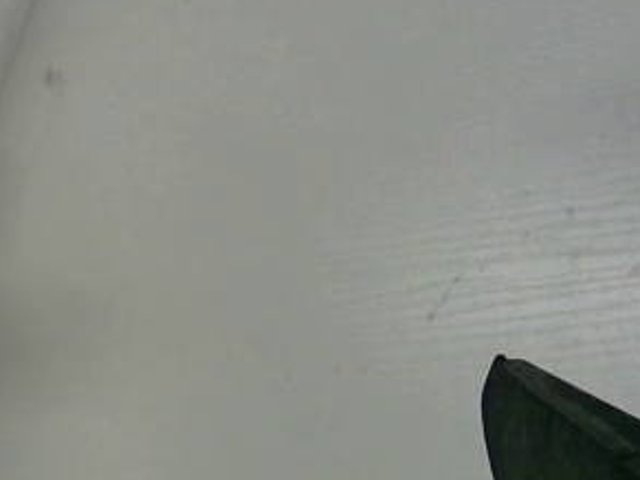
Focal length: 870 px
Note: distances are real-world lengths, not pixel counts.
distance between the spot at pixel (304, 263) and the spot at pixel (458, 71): 98 mm
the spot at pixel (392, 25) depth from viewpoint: 350 mm
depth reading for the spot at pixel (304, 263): 365 mm
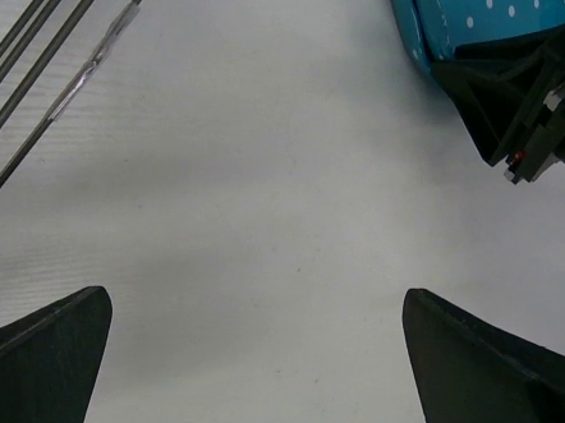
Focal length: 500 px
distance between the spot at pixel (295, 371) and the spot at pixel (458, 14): 273 mm
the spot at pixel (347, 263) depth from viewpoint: 364 mm
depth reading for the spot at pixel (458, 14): 351 mm
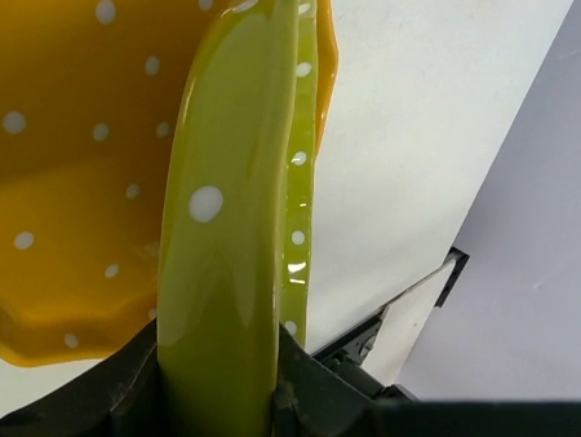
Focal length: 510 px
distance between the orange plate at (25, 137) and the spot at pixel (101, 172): 35 mm
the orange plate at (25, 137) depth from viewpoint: 159 mm
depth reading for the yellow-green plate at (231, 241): 94 mm
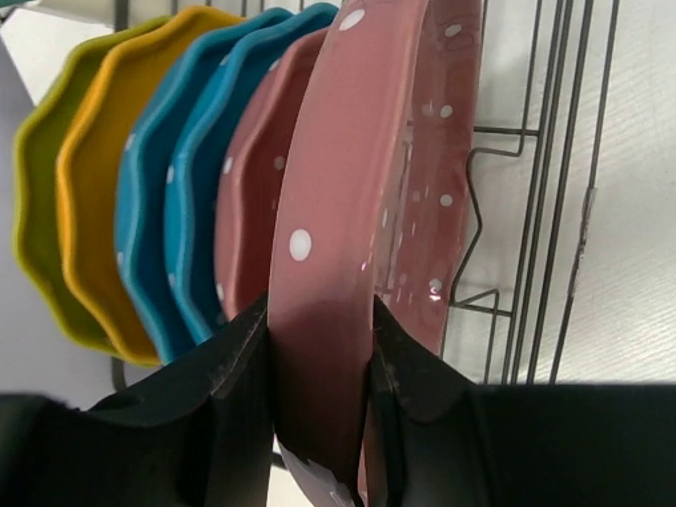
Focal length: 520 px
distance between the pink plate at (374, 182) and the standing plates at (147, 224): 127 mm
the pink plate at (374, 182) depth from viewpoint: 100 mm
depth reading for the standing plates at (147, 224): 199 mm
